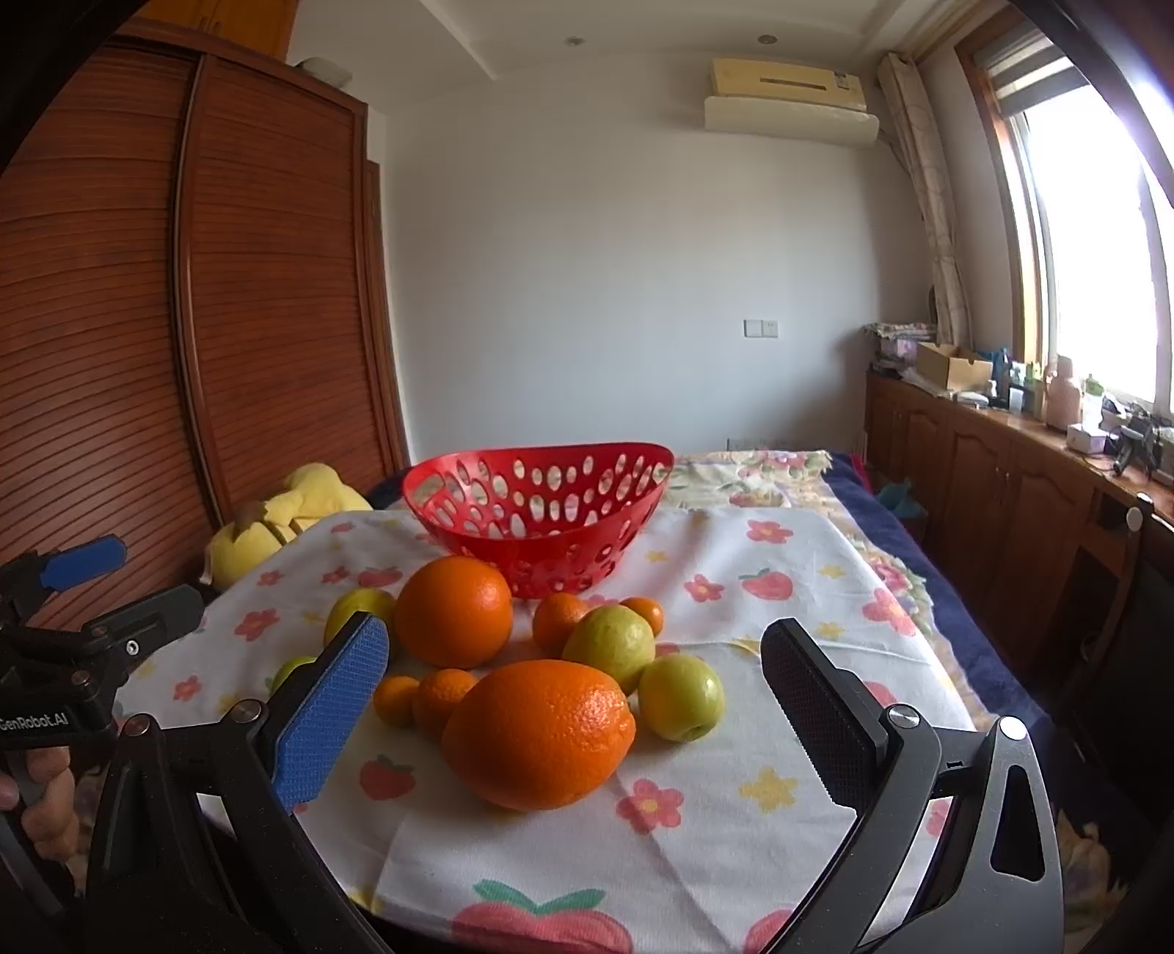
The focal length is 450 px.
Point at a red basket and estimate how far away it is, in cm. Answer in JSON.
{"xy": [552, 518], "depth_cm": 50.2}
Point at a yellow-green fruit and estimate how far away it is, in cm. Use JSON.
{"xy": [609, 641], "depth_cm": 25.3}
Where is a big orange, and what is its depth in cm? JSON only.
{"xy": [540, 733], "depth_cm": 17.0}
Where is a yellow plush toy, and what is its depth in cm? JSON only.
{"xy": [315, 492], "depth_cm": 78.0}
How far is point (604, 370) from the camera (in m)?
2.169
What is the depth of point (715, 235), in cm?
182.3
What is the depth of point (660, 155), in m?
1.716
